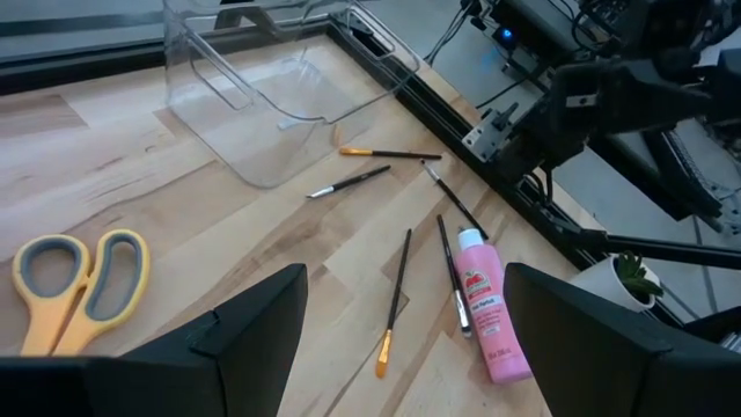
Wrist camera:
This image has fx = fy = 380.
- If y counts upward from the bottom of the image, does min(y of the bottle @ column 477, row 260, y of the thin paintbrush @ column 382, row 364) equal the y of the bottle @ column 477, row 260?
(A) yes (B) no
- B
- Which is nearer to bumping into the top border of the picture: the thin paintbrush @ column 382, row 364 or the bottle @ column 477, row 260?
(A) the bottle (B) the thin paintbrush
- A
